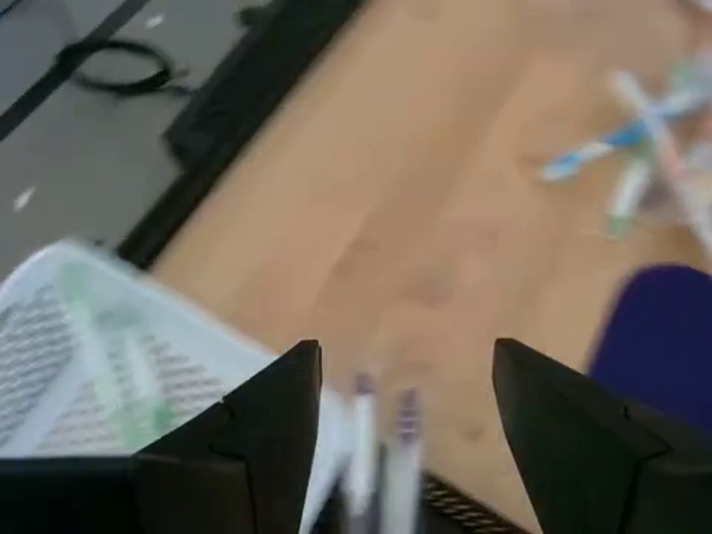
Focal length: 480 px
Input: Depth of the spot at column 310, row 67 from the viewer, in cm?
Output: 40.9 centimeters
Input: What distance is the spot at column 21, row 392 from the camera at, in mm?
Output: 282 millimeters
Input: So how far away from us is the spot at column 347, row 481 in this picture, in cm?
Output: 23.5 centimeters
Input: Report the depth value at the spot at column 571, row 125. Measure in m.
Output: 0.391 meters
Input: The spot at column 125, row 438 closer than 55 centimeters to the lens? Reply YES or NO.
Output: YES
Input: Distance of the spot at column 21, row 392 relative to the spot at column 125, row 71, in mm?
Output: 1388 millimeters
